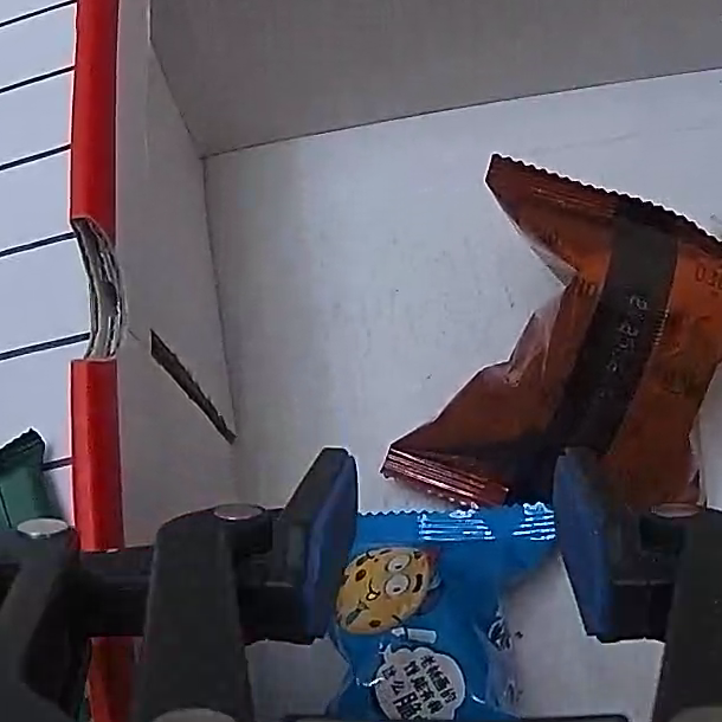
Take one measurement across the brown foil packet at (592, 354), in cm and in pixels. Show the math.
True size ~ 7.6 cm
Opposite edges: (541, 499), (647, 202)
Size in pixels = sqrt((647 - 541)**2 + (499 - 202)**2) = 315 px
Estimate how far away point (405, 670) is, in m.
0.17
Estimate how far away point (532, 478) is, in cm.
21.1
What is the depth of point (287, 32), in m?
0.25
